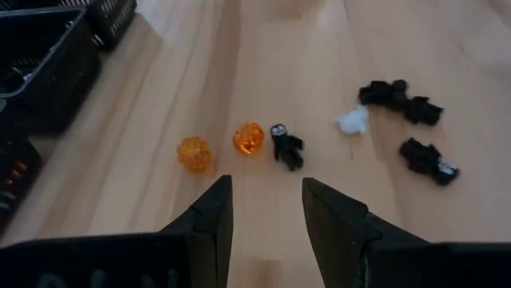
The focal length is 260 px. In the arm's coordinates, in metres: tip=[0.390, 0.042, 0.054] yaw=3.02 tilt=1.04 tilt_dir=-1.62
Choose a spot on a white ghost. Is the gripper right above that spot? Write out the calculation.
White ghost: at (354, 121)
Going straight down, the gripper lands at: (286, 234)
Error right in the image ≈ 0.050 m
Error up in the image ≈ 0.068 m
Image right, in the arm's axes = (cos(yaw), sin(yaw)) = (cos(3.02), sin(3.02)) = (-0.993, 0.121)
Image up, in the arm's axes = (-sin(yaw), cos(yaw)) = (-0.121, -0.993)
Move = error right × image right + error up × image up = 0.050 × (-0.993, 0.121) + 0.068 × (-0.121, -0.993) = (-0.058, -0.061) m
Target = tip + move = (0.390, 0.042) + (-0.058, -0.061) = (0.332, -0.019) m
Length of the move = √((-0.058)² + (-0.061)²) = 0.084 m
Lined up (within 0.02 m)? 0.084 ≥ 0.02, so no
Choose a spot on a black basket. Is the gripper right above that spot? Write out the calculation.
Black basket: at (50, 64)
Going straight down, the gripper lands at: (286, 234)
Error right in the image ≈ -0.165 m
Error up in the image ≈ 0.114 m
Image right, in the arm's axes = (cos(yaw), sin(yaw)) = (cos(3.02), sin(3.02)) = (-0.993, 0.121)
Image up, in the arm's axes = (-sin(yaw), cos(yaw)) = (-0.121, -0.993)
Move = error right × image right + error up × image up = -0.165 × (-0.993, 0.121) + 0.114 × (-0.121, -0.993) = (0.150, -0.133) m
Target = tip + move = (0.390, 0.042) + (0.150, -0.133) = (0.540, -0.091) m
Length of the move = √(0.150² + (-0.133)²) = 0.200 m
Lined up (within 0.02 m)? 0.200 ≥ 0.02, so no
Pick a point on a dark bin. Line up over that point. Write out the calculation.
Dark bin: at (20, 158)
Going straight down, the gripper lands at: (286, 234)
Error right in the image ≈ -0.177 m
Error up in the image ≈ 0.049 m
Image right, in the arm's axes = (cos(yaw), sin(yaw)) = (cos(3.02), sin(3.02)) = (-0.993, 0.121)
Image up, in the arm's axes = (-sin(yaw), cos(yaw)) = (-0.121, -0.993)
Move = error right × image right + error up × image up = -0.177 × (-0.993, 0.121) + 0.049 × (-0.121, -0.993) = (0.170, -0.070) m
Target = tip + move = (0.390, 0.042) + (0.170, -0.070) = (0.560, -0.028) m
Length of the move = √(0.170² + (-0.070)²) = 0.184 m
Lined up before moving (within 0.02 m)? 0.184 ≥ 0.02, so no
